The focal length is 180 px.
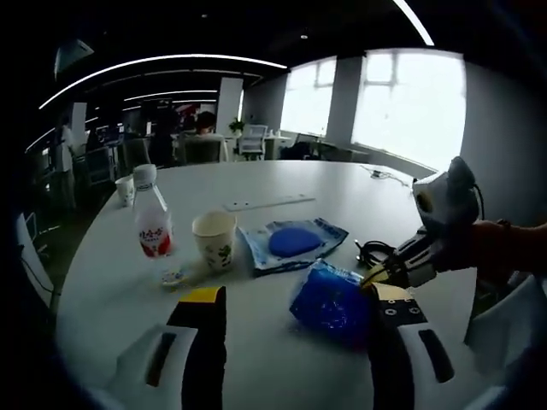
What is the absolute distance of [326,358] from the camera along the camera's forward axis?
157 mm

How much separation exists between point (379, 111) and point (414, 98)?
0.627 metres

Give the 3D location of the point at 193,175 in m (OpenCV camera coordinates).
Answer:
(-0.425, -0.151, 0.694)

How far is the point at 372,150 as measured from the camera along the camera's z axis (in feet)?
7.888

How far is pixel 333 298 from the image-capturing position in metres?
0.182

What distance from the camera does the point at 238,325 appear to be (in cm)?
18.6

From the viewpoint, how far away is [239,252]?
1.036ft

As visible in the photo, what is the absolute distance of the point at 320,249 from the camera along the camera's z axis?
1.118 ft

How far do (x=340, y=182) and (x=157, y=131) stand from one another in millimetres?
2088

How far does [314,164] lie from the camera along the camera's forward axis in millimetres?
1158

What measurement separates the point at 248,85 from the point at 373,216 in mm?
6657

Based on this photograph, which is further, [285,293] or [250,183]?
[250,183]

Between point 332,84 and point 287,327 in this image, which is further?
point 332,84

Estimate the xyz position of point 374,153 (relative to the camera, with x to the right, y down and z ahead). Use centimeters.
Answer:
(122.6, -83.9, 237.6)

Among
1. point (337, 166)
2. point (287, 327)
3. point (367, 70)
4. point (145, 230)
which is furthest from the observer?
point (367, 70)

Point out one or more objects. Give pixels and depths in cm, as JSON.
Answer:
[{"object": "pale flat strip", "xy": [267, 202], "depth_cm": 53.0}, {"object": "paper cup", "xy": [214, 240], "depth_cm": 22.5}, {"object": "red label", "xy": [155, 243], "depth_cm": 17.5}]

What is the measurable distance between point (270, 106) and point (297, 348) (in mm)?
5362

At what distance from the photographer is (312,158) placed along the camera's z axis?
278.0 cm
